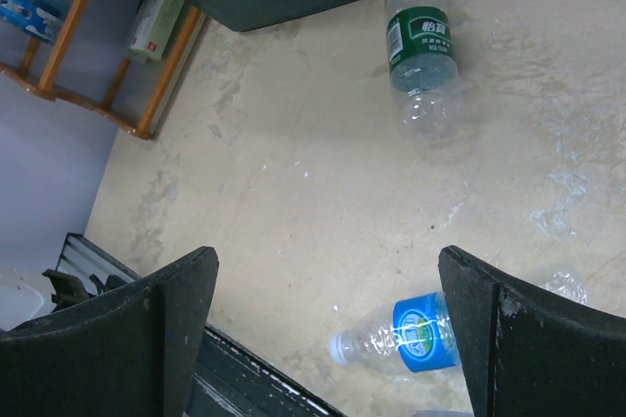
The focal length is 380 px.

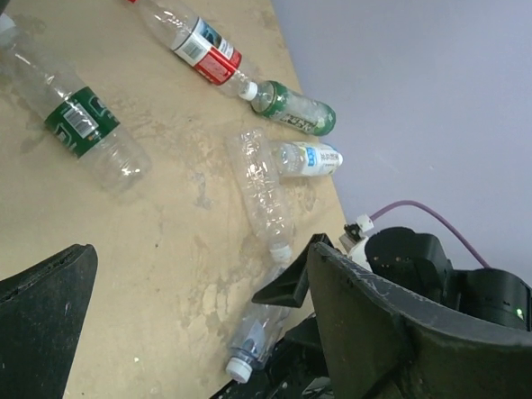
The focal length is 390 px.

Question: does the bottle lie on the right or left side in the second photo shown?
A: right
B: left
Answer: B

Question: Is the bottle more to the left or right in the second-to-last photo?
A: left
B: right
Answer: B

